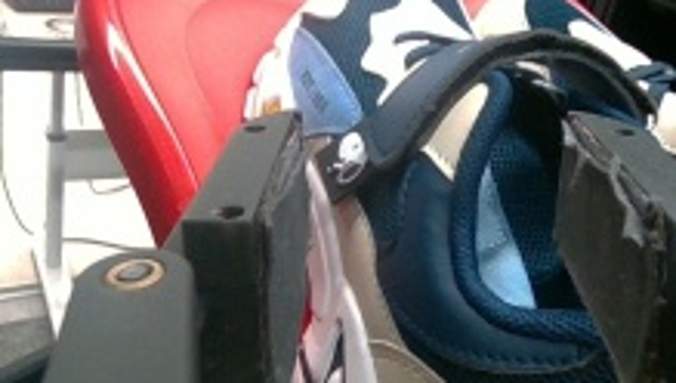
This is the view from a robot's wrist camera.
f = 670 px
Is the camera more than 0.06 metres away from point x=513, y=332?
yes

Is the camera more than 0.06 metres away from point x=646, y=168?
yes

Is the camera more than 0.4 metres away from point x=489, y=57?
no

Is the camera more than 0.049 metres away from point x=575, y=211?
yes

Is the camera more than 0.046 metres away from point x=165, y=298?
yes

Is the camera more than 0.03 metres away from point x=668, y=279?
yes

